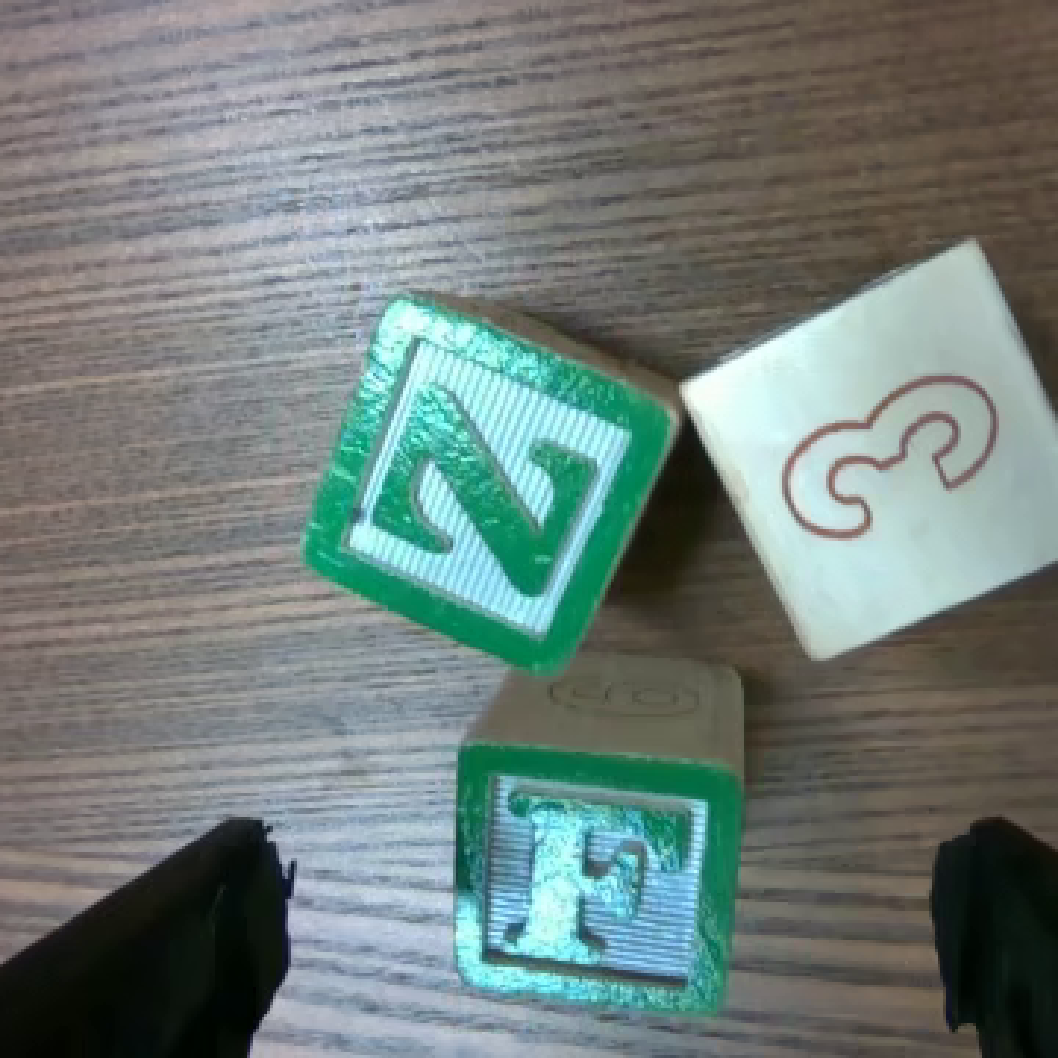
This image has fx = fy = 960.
Shove the pale whitish block at <874, 421> away from the green-faced cube at <509, 436>: does it go left or right in this picture?
A) right
B) left
Answer: A)
Where, left or right, would the pale whitish block at <874, 421> be in a top-bottom flipped copy of the picture?
A) right
B) left
Answer: A)
